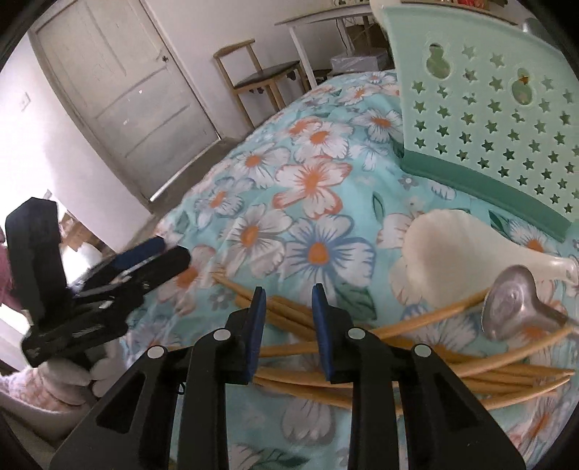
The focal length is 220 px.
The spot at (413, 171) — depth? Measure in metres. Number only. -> 0.163
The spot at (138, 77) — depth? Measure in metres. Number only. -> 0.992
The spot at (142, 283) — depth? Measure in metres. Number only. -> 0.114
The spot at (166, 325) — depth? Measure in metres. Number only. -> 0.155
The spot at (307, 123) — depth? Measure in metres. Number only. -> 0.240
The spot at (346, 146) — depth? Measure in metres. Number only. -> 0.185
